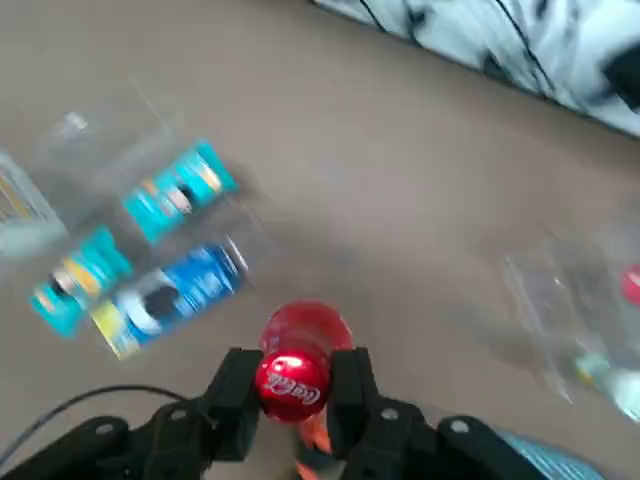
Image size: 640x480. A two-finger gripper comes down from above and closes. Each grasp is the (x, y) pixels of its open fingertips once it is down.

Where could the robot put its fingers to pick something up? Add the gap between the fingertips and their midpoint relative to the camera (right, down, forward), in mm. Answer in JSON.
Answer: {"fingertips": [[167, 166], [193, 227]], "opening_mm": 76, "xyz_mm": [-167, -55, 453]}

